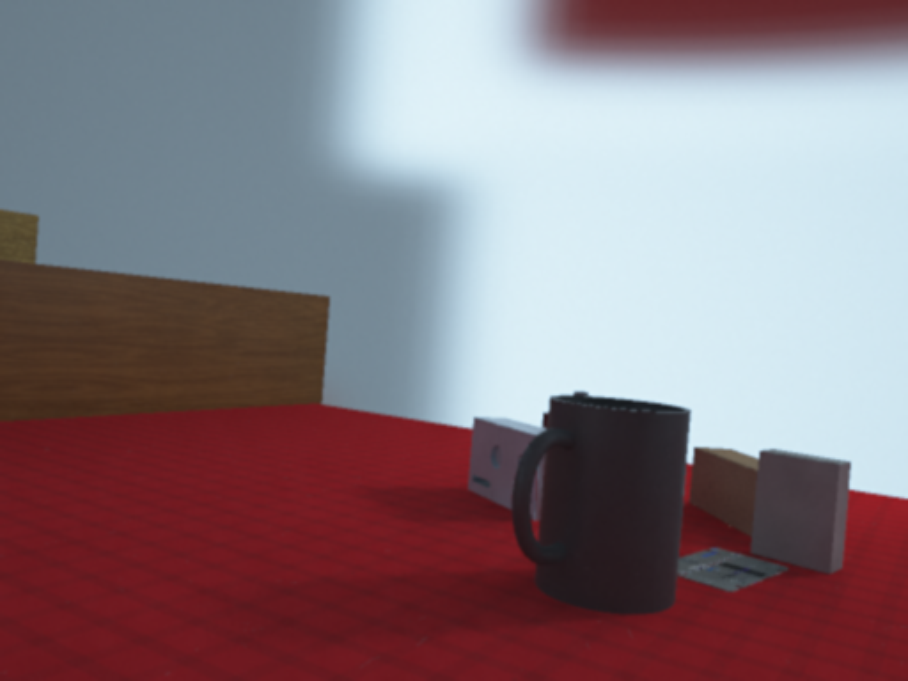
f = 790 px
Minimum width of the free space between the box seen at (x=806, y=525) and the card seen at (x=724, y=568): 1.1 centimeters
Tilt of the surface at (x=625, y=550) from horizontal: 90°
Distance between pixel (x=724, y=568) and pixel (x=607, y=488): 15.4 centimeters
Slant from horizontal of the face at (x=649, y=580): 90°
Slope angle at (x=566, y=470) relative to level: 90°
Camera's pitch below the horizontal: 1°
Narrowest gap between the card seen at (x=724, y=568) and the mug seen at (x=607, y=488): 2.3 centimeters
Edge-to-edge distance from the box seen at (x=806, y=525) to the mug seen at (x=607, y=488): 12.1 centimeters
